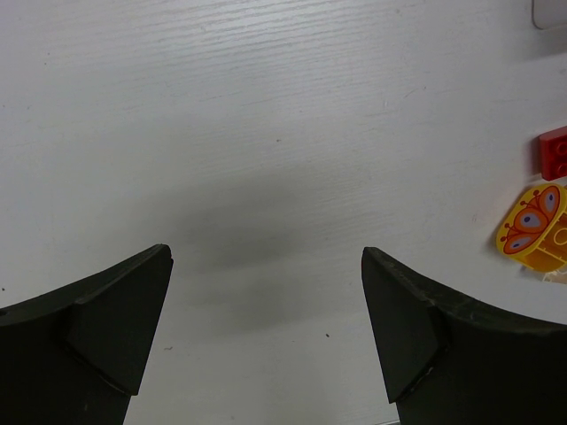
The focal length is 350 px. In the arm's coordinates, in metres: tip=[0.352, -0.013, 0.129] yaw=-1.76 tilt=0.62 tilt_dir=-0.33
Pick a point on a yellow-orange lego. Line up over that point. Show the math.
Yellow-orange lego: pixel (534, 227)
Spot straight below the gripper: (256, 195)
Offset right in the picture ≈ 0.204 m
Offset up in the picture ≈ -0.021 m
Picture right, in the arm's axes = (cos(yaw), sin(yaw)) = (cos(-1.76), sin(-1.76)) = (-0.188, -0.982)
Picture up, in the arm's axes = (-sin(yaw), cos(yaw)) = (0.982, -0.188)
Move = offset right · picture right + offset up · picture up = 0.204 · (-0.188, -0.982) + (-0.021) · (0.982, -0.188) = (-0.059, -0.196) m
Target = tip + move = (0.352, -0.013) + (-0.059, -0.196) = (0.293, -0.209) m
Length of the move = √((-0.059)² + (-0.196)²) = 0.205 m
Lined up before the move (within 0.02 m)? 0.205 ≥ 0.02, so no
